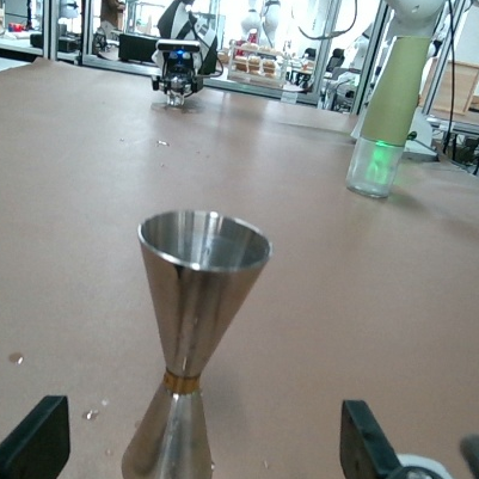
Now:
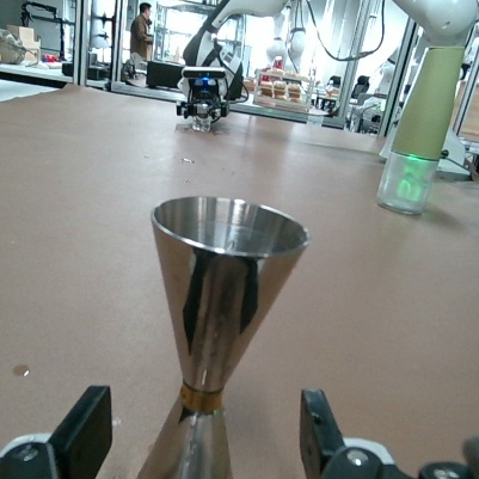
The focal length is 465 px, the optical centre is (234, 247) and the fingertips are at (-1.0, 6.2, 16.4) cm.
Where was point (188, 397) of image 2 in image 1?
[171, 382]
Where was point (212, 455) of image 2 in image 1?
[191, 430]
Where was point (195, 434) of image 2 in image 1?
[177, 412]
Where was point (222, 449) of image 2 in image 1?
[200, 424]
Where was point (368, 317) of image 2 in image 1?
[333, 299]
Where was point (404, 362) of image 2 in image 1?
[363, 342]
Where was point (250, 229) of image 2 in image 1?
[223, 239]
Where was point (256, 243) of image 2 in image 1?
[228, 252]
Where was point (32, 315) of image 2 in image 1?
[21, 305]
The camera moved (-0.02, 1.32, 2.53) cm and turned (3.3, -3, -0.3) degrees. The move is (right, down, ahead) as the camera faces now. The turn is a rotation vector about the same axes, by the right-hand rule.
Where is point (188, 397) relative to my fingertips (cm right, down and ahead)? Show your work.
Same point in image 1: (171, 382)
Lens distortion: small
Corrected for the turn = (171, 382) rotated by (-3.3, 3, 0.3) degrees = (194, 410)
Disparity in y = 410 - 397 = 13 px
Pixels from centre = 410 - 247 = 163 px
Depth = (focal length * move down - pixels from centre * move ahead) / disparity = (465 * 1.32 - 163 * 2.53) / 13 = (613.8 - 412.39) / 13 = 201.41 / 13 = 15.5 cm
Right of the camera = (x - centre x) * depth / focal length = (188 - 234) * 15.5 / 465 = -1.5 cm
Down from the camera = (y - centre y) * depth / focal length = (397 - 247) * 15.5 / 465 = 5.0 cm
From the fingertips = (right, down, depth) - fingertips = (-1.5, 5.0, 15.5) - (-1.0, 6.2, 16.4) = (-0.5, -1.2, -0.9) cm
If I closed now, would that point be between the fingertips? maybe
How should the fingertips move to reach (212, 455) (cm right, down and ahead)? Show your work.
Same point in image 1: (191, 430)
Lens distortion: small
Corrected for the turn = (191, 430) rotated by (-3.3, 3, 0.3) degrees = (214, 461)
Disparity in y = 461 - 455 = 6 px, too small to triangulate
Estimated depth: about 16.6 cm
Right of the camera = (x - centre x) * depth / focal length = (212 - 234) * 16.6 / 465 = -0.8 cm
Down from the camera = (y - centre y) * depth / focal length = (455 - 247) * 16.6 / 465 = 7.4 cm
From the fingertips = (right, down, depth) - fingertips = (-0.8, 7.4, 16.6) - (-1.0, 6.2, 16.4) = (0.2, 1.2, 0.2) cm
If I closed now, would that point be between the fingertips? maybe
